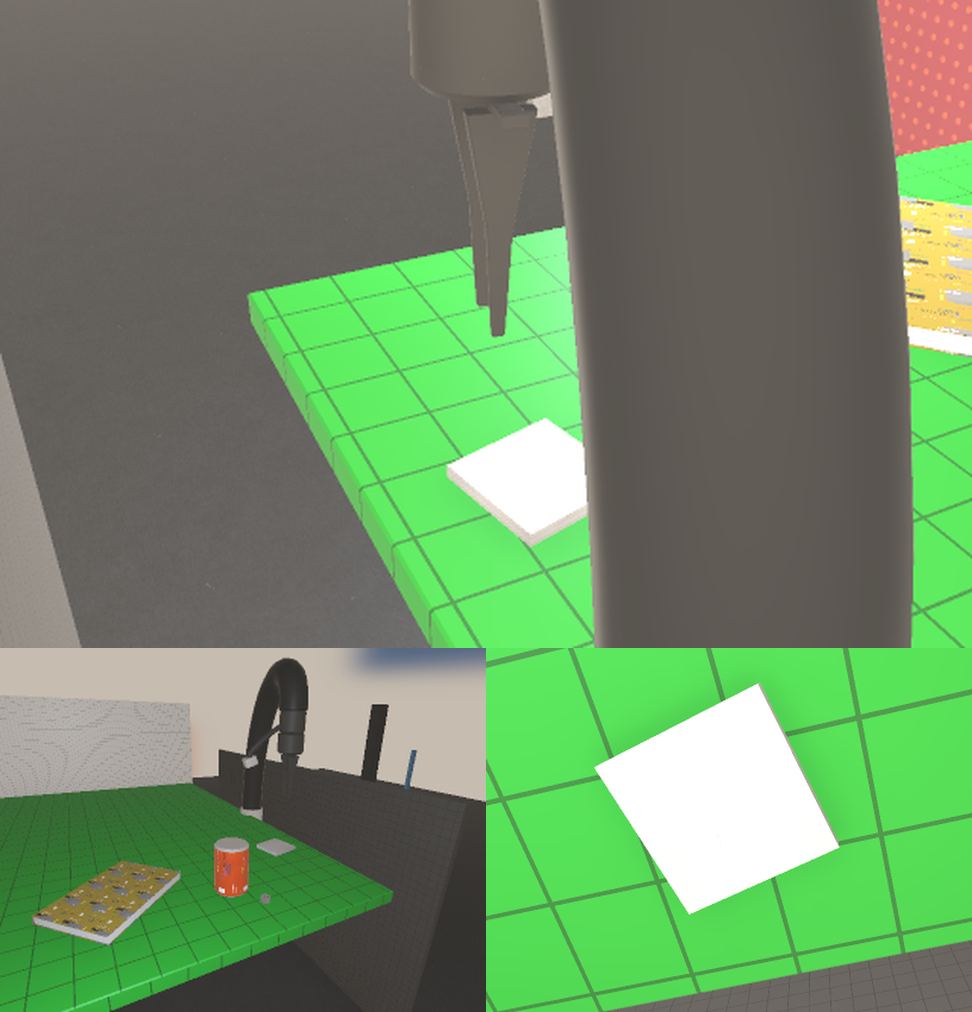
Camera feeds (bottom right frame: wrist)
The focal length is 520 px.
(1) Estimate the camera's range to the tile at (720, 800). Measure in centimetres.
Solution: About 23.6 centimetres from the camera.
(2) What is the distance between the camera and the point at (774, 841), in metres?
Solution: Its depth is about 0.238 metres.
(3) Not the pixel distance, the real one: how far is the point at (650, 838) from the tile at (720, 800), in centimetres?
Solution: The distance is about 3.8 centimetres.
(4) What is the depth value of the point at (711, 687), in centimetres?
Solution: Roughly 22.9 centimetres.
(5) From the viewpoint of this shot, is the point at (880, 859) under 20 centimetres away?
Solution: No.
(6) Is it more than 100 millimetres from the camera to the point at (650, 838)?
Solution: Yes.
